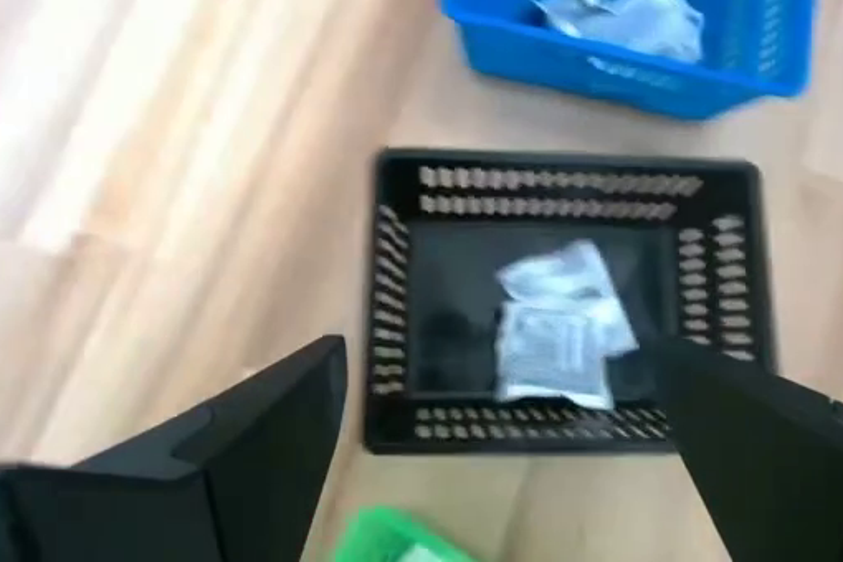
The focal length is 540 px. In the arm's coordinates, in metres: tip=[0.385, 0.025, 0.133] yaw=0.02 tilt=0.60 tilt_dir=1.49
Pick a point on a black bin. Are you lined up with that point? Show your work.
Black bin: at (475, 209)
Where the gripper would land if lowered straight down: (462, 386)
Offset right in the image ≈ 0.005 m
Offset up in the image ≈ 0.078 m
Image right, in the arm's axes = (cos(yaw), sin(yaw)) = (cos(0.02), sin(0.02)) = (1.000, 0.020)
Image up, in the arm's axes = (-sin(yaw), cos(yaw)) = (-0.020, 1.000)
Move = offset right × image right + offset up × image up = 0.005 × (1.000, 0.020) + 0.078 × (-0.020, 1.000) = (0.003, 0.078) m
New position = tip + move = (0.385, 0.025) + (0.003, 0.078) = (0.388, 0.103) m
Distance to move = √(0.003² + 0.078²) = 0.078 m
Lined up (within 0.02 m)? 0.078 ≥ 0.02, so no
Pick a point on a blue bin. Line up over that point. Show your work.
Blue bin: at (754, 0)
Where the gripper would land if lowered straight down: (462, 386)
Offset right in the image ≈ 0.140 m
Offset up in the image ≈ 0.180 m
Image right, in the arm's axes = (cos(yaw), sin(yaw)) = (cos(0.02), sin(0.02)) = (1.000, 0.020)
Image up, in the arm's axes = (-sin(yaw), cos(yaw)) = (-0.020, 1.000)
Move = offset right × image right + offset up × image up = 0.140 × (1.000, 0.020) + 0.180 × (-0.020, 1.000) = (0.136, 0.183) m
New position = tip + move = (0.385, 0.025) + (0.136, 0.183) = (0.521, 0.208) m
Distance to move = √(0.136² + 0.183²) = 0.228 m
Already lined up (within 0.02 m)? 0.228 ≥ 0.02, so no
